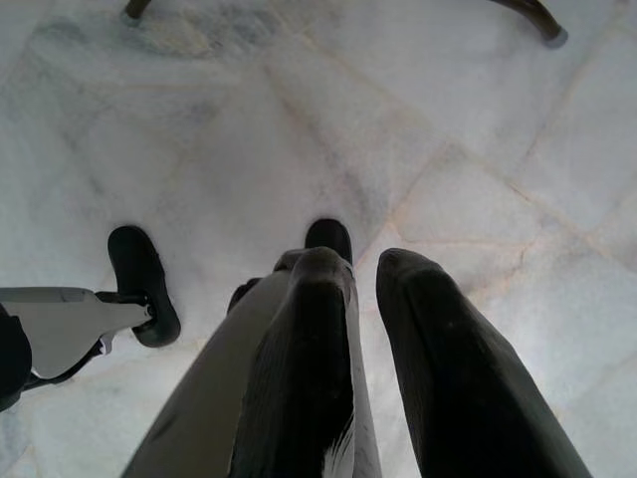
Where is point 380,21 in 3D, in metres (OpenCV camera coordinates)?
(0.094, -0.318, 0.595)

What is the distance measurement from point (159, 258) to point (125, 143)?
0.617 ft

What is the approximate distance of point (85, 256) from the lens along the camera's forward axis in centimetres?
64.7

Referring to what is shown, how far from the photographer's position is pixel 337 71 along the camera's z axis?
0.603m

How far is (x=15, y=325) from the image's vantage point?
330 mm

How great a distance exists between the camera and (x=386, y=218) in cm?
60.9

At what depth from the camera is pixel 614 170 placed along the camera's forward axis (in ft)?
1.925

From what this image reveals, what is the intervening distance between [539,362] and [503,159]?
316mm

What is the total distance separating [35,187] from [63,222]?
7.2cm

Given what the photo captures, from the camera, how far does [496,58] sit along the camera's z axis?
0.588 metres

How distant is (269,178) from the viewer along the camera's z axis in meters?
0.618

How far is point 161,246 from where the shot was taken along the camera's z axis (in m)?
0.637

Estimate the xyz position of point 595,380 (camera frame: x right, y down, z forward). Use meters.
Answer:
(0.424, 0.223, 0.608)

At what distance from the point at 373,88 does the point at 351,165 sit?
0.395ft

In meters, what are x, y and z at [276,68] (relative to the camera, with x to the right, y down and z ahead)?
(-0.063, -0.253, 0.608)

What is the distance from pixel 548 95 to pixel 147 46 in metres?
0.611

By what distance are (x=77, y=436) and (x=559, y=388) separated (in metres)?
0.783

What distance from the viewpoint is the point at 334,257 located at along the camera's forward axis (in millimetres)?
79
